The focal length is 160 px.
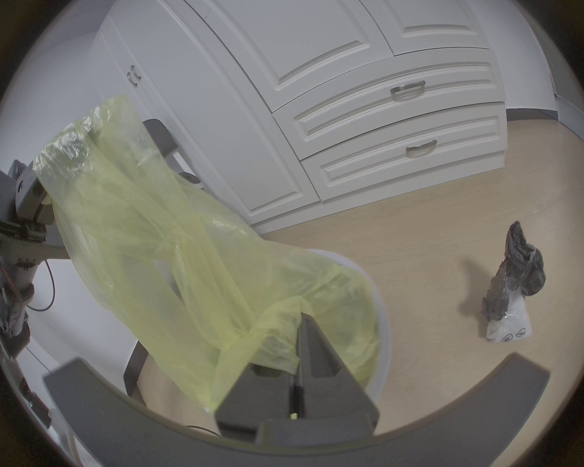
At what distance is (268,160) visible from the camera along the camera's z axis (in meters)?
0.54

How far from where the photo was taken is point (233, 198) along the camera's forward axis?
71.2cm

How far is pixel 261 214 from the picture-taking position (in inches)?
29.17

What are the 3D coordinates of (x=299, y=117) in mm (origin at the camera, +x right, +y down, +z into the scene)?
(21, -352, 417)

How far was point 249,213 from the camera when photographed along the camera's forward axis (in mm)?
759

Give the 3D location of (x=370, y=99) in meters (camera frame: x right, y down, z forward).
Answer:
(0.218, -0.372, 0.331)

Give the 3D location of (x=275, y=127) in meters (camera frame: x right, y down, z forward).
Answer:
(-0.054, -0.343, 0.456)

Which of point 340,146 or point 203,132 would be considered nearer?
point 340,146

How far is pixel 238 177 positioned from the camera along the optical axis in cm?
62.4

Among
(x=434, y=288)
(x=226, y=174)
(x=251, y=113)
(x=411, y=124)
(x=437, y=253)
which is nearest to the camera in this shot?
(x=434, y=288)

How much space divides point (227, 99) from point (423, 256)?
74.7 cm

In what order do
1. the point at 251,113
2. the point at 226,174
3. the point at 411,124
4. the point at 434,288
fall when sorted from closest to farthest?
the point at 434,288
the point at 411,124
the point at 251,113
the point at 226,174

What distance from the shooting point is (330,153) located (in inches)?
18.88

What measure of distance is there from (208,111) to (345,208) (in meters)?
0.65

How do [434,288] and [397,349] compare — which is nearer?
[397,349]

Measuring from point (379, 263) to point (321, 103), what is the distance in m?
0.48

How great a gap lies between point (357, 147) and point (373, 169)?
0.10 m

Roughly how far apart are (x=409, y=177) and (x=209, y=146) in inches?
30.12

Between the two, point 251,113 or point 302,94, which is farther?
point 251,113

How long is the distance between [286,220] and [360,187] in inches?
14.22

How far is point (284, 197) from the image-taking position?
2.137 feet

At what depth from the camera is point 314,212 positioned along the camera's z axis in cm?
67.2

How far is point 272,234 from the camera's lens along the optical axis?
0.81 meters
